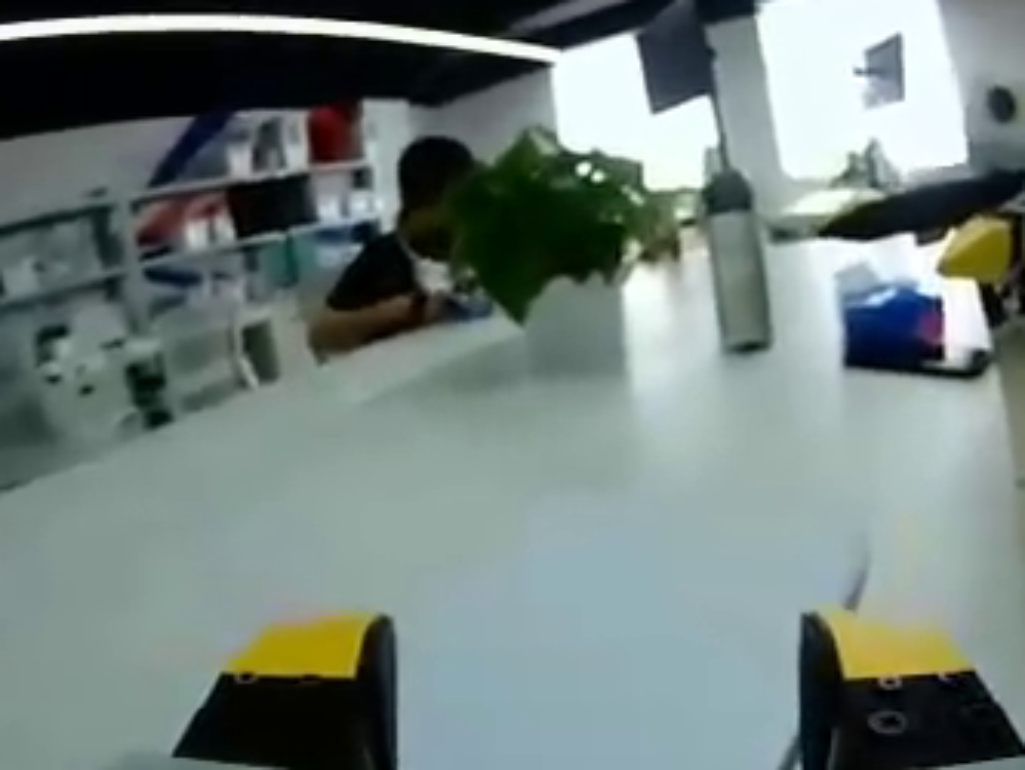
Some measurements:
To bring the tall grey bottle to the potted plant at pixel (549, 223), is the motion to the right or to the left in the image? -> left
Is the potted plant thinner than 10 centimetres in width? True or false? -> False.
